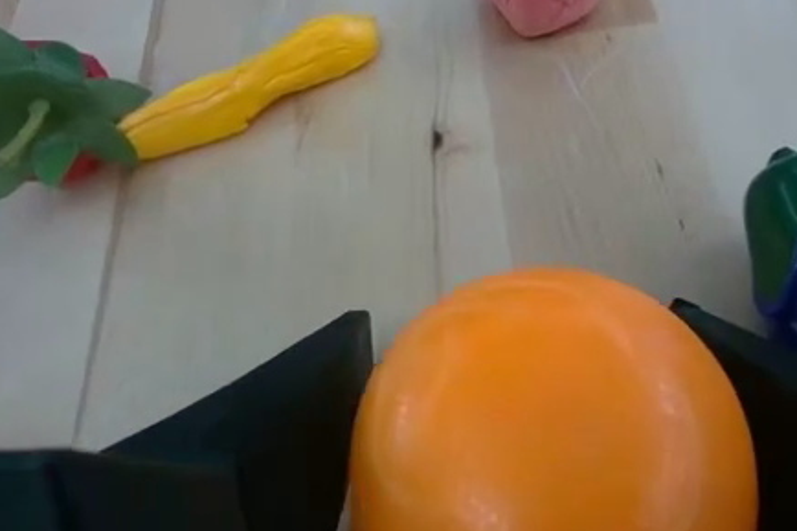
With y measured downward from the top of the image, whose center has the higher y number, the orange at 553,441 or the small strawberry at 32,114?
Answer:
the orange
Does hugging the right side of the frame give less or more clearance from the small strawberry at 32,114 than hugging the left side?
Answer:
more
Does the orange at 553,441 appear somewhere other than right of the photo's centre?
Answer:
no
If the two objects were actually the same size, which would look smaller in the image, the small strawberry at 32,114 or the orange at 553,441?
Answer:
the small strawberry
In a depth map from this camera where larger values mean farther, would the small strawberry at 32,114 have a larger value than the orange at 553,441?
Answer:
yes
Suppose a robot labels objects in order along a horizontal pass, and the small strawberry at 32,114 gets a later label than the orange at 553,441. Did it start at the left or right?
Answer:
right
